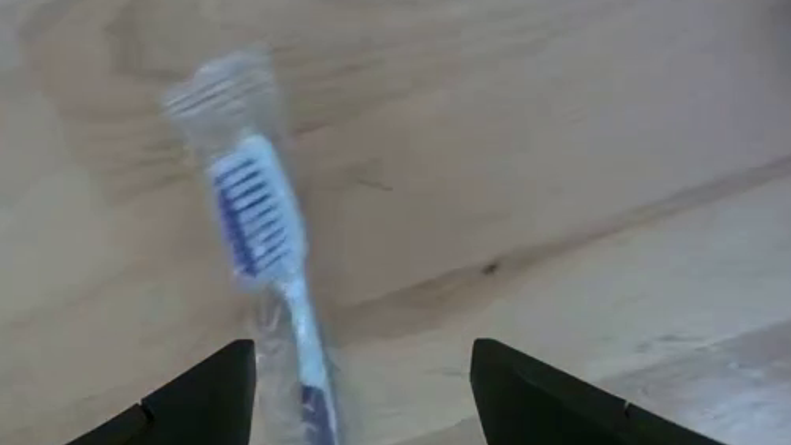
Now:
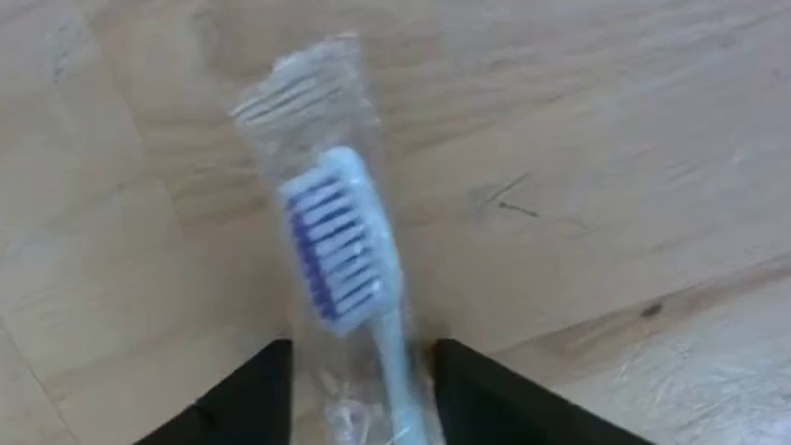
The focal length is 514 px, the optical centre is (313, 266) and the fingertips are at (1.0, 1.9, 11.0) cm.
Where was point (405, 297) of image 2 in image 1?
[307, 255]
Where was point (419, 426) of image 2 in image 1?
[320, 363]
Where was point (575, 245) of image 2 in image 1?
[426, 214]
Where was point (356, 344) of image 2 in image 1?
[270, 294]
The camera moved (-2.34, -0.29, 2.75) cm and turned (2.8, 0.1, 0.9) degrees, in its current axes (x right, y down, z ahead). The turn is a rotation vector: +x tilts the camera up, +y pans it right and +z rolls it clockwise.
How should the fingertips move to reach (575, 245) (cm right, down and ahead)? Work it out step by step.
Same point in image 1: (426, 214)
Lens distortion: small
Corrected for the turn = (426, 214) rotated by (-2.8, -0.1, -0.9) degrees = (424, 238)
Shift in x = 424 - 575 = -151 px
Pixels from centre = 424 - 313 = 111 px
Depth = (focal length · move right - pixels from centre · move ahead) / shift = (514 · (-2.34) - 111 · 2.75) / (-151) = (-1202.76 - 305.25) / (-151) = -1508.01 / (-151) = 10.0 cm
Right of the camera = (x - centre x) · depth / focal length = (575 - 313) · 10.0 / 514 = 5.1 cm
Down from the camera = (y - centre y) · depth / focal length = (245 - 266) · 10.0 / 514 = -0.4 cm
Offset = (right, down, depth) - fingertips = (5.1, -0.4, 10.0) - (1.0, 1.9, 11.0) = (4.1, -2.3, -1.0) cm
Between the fingers? no
